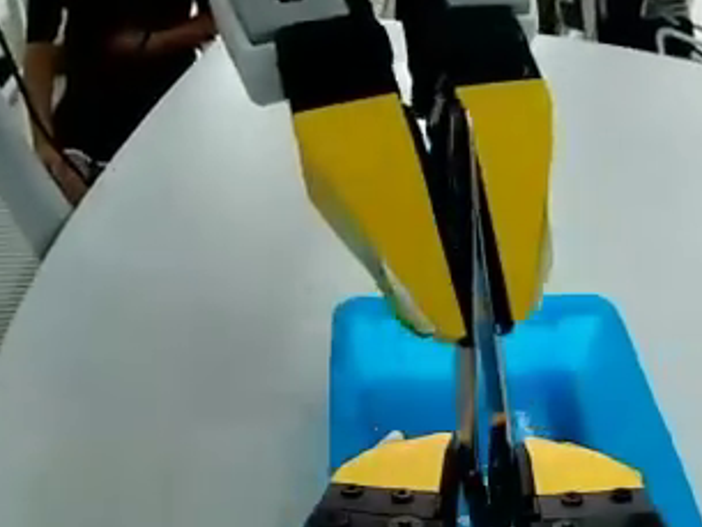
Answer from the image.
Which sits further from the lens, the blue container @ column 604, row 394 or the tweezers @ column 486, row 348?

blue container

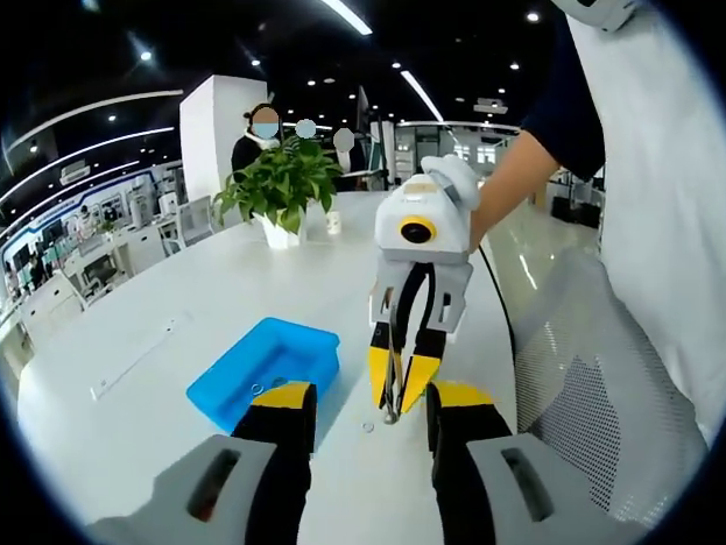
Which sits further from the lens, the potted plant @ column 282, row 186 or the surface at column 260, row 115?

surface at column 260, row 115

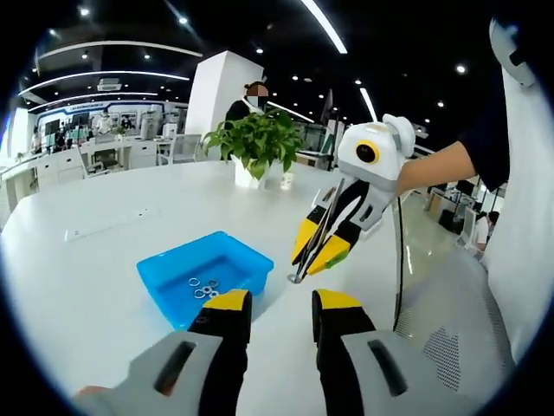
Which sits further from the lens, the container @ column 164, row 269 or the surface at column 208, row 68?

surface at column 208, row 68

